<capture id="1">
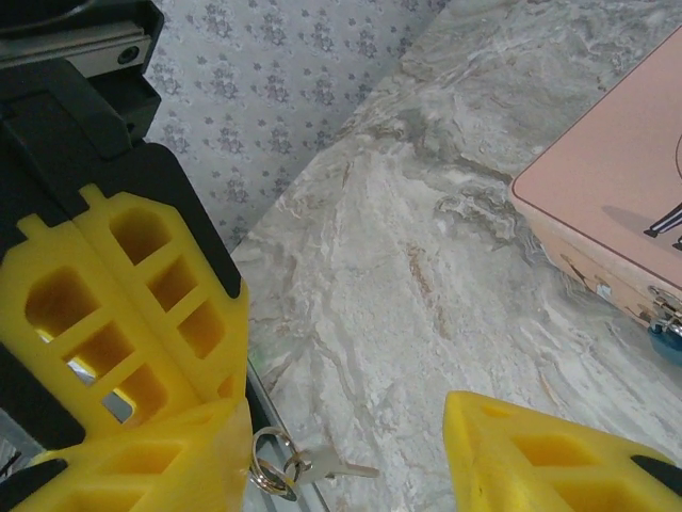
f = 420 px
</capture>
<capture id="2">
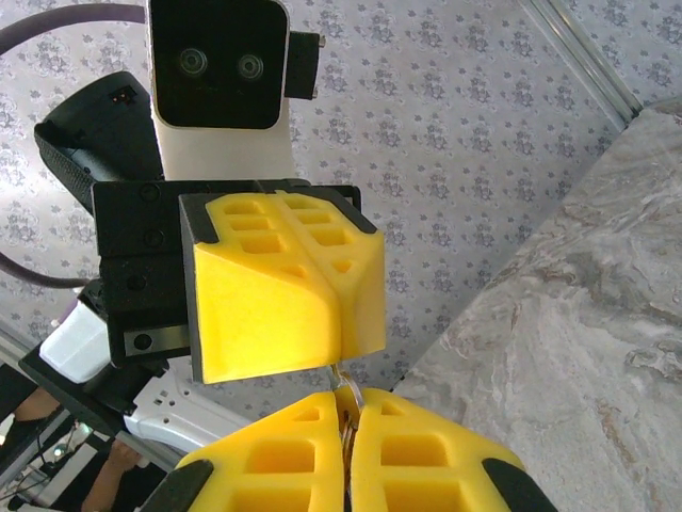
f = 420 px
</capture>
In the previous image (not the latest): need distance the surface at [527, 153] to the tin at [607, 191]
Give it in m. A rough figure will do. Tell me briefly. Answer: The distance from the surface at [527, 153] to the tin at [607, 191] is 0.18 meters.
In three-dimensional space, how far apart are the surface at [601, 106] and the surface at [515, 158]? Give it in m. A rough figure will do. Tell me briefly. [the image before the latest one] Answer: The estimated distance from the surface at [515, 158] to the surface at [601, 106] is 0.14 meters.
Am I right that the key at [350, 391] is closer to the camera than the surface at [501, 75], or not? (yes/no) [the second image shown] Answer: yes
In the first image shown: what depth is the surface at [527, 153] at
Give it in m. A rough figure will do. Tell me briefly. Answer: The range from the camera to the surface at [527, 153] is 0.41 meters.
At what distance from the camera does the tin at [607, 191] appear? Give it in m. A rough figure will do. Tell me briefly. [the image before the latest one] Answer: The z-distance from the camera to the tin at [607, 191] is 0.24 meters.
